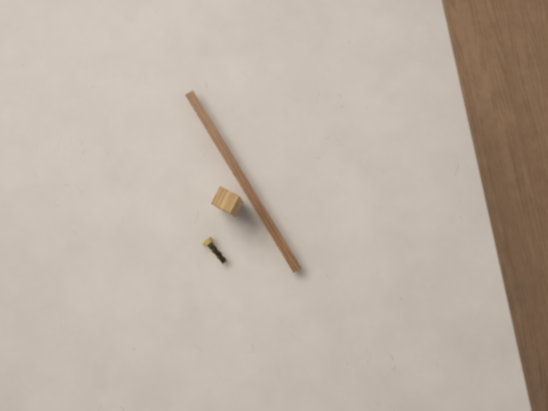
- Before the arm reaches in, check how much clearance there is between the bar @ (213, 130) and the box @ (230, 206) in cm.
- 0.6 centimetres.
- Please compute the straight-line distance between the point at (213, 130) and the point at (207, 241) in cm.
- 12.1 centimetres.
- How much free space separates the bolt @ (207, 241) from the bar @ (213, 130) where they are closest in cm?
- 5.4 centimetres.
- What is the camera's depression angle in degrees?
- 85°.
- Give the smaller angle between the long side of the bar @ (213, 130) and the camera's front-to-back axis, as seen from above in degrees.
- 35°.
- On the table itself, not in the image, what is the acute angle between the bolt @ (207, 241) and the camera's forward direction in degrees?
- 43°.
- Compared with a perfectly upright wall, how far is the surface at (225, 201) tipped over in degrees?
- 90°.
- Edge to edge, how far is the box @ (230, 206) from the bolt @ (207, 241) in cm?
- 3.1 centimetres.
